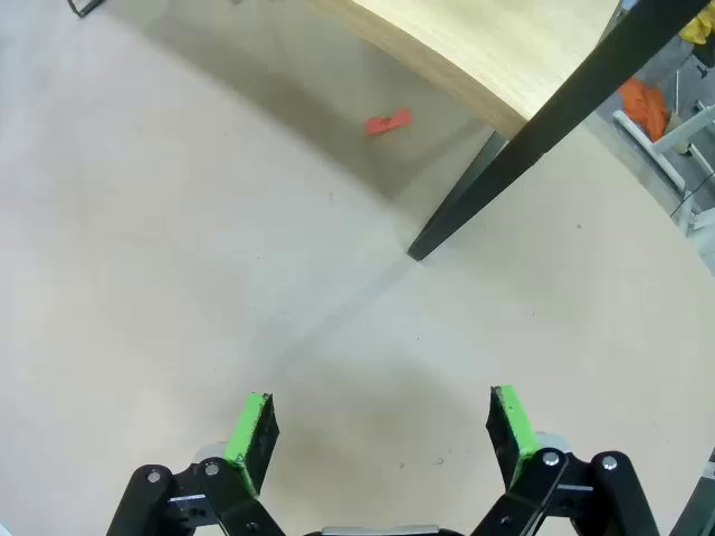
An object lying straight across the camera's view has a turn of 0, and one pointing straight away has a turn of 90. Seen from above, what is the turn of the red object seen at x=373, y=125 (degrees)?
24 deg
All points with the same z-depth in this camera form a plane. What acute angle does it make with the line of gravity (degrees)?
77 deg
